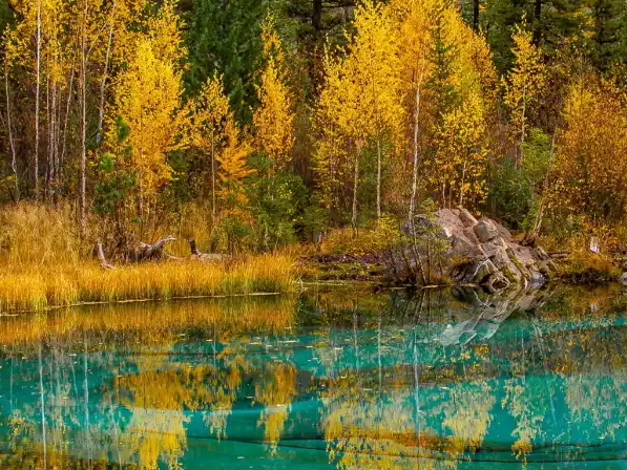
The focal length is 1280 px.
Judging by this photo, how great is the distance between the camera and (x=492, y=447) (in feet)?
37.1

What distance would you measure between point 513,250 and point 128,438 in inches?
691

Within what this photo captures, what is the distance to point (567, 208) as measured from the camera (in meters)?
32.0

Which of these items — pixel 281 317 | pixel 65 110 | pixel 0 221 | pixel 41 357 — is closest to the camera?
pixel 41 357

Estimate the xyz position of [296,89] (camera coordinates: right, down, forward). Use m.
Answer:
(-0.45, -4.18, 36.75)

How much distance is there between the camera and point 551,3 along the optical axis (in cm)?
4562

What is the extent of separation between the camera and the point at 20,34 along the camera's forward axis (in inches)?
1304

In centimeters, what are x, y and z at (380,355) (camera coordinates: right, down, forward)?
(92, 161, 1720)

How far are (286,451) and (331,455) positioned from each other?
43 centimetres

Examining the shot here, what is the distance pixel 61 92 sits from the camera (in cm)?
3558

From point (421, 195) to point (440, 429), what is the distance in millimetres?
21404

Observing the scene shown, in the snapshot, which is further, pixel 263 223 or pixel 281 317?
pixel 263 223

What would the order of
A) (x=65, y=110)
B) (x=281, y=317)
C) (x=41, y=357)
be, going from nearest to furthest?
(x=41, y=357) < (x=281, y=317) < (x=65, y=110)

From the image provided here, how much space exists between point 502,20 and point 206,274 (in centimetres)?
2304

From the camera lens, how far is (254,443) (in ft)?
37.9

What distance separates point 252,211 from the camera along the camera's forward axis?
30374 mm

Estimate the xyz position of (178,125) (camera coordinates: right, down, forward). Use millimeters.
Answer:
(-3162, -2597, 30422)

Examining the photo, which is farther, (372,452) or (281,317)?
(281,317)

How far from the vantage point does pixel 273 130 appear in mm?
32341

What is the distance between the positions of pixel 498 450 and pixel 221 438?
99.9 inches

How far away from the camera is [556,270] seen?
2841 cm

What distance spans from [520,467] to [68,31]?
24514 mm

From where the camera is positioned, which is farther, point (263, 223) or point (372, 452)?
point (263, 223)
